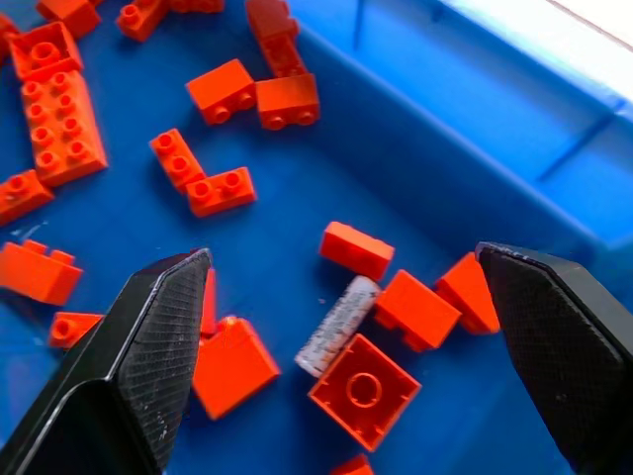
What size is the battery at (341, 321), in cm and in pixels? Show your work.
Physical span ≈ 4.4 cm
Endpoints: (305, 369), (372, 281)
Span in the image = sqrt((372 - 305)^2 + (369 - 281)^2) = 111 px
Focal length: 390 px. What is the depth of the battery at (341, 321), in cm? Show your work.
Depth = focal length * physical span / span in the image = 390 * 4.4 / 111 = 15.5 cm
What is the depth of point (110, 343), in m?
0.06
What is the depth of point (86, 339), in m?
0.06
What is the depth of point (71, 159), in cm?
19.2
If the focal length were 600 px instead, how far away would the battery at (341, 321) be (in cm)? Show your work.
Depth = focal length * physical span / span in the image = 600 * 4.4 / 111 = 23.8 cm
